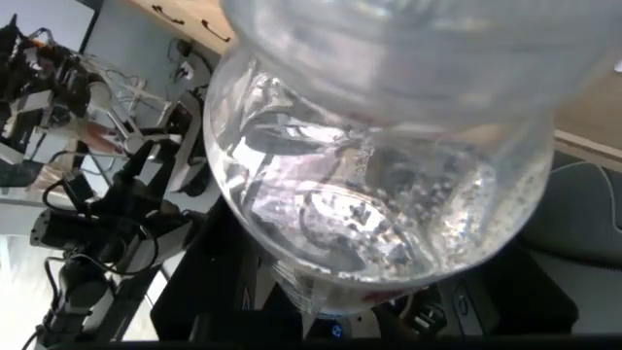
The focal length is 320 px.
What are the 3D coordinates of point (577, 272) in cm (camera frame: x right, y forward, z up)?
(75.7, 88.4, -27.7)

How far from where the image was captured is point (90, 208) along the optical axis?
0.502 m

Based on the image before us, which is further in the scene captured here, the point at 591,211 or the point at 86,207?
the point at 591,211

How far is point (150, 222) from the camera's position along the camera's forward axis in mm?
530

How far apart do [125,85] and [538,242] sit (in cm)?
267.8

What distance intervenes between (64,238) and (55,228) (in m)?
0.019

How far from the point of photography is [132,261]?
1.716 ft

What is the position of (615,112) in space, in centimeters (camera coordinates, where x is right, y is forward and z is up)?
(39.6, 40.5, 8.1)

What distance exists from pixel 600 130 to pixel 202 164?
5.911 ft

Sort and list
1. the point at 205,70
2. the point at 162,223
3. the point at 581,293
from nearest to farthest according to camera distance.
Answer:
1. the point at 162,223
2. the point at 581,293
3. the point at 205,70

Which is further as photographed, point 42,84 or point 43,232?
point 42,84

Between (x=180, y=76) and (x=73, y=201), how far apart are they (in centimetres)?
219.0

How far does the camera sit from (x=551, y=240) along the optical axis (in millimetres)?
944

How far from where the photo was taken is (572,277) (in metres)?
0.888

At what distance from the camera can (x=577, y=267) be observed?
886mm

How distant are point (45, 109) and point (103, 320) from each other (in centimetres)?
108.8

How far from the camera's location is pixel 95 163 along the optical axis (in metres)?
2.793

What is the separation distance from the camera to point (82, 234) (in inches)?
19.32

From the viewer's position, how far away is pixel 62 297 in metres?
0.495

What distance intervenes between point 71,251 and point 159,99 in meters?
2.168

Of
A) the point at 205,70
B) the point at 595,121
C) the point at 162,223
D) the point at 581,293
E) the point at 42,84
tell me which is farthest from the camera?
the point at 205,70

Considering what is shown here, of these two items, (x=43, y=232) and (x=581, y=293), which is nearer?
(x=43, y=232)

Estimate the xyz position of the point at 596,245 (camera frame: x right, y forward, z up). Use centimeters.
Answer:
(80.4, 87.9, -19.9)
